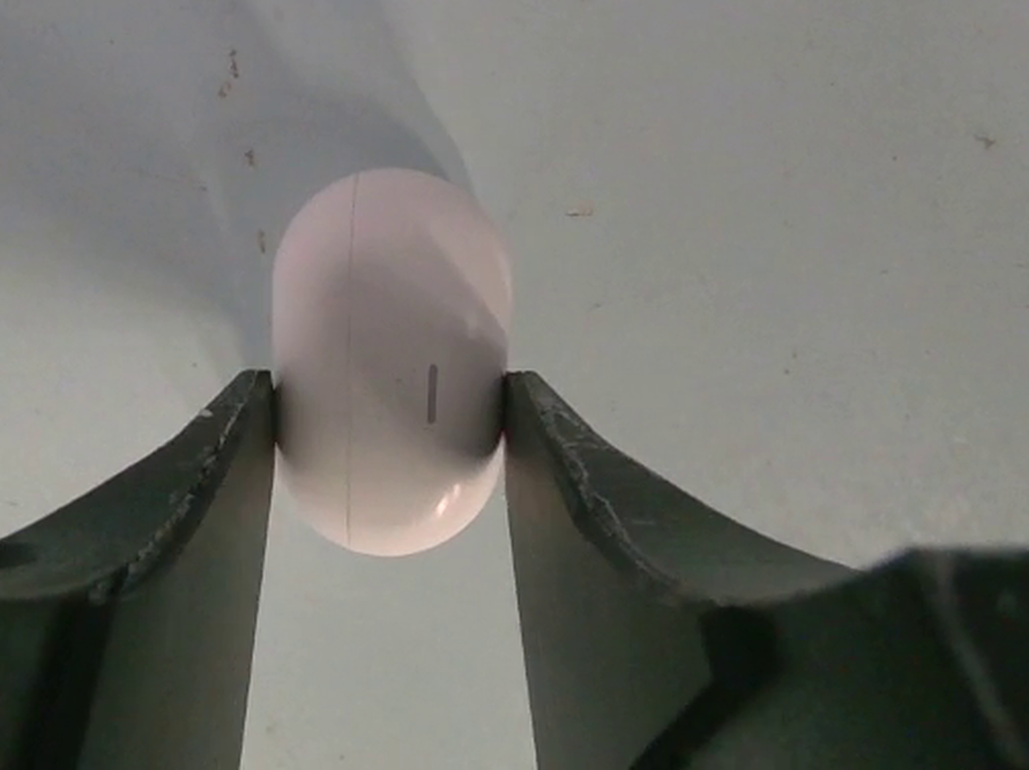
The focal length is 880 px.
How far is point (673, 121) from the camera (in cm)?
15.2
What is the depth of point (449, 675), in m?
0.180
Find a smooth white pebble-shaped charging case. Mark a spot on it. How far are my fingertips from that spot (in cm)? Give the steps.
Where the fingertips would meet: at (396, 394), depth ≈ 14.9 cm
Smooth white pebble-shaped charging case: at (390, 261), depth ≈ 13.8 cm
Ahead = object depth - fingertip depth = 13.8 - 14.9 = -1.1 cm
Right of the fingertips ≈ -0.1 cm
Down from the fingertips ≈ -2.2 cm
Distance = √(ahead² + right² + down²) = √((-1.1)² + (-0.1)² + (-2.2)²) = 2.5 cm
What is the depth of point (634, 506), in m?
0.090
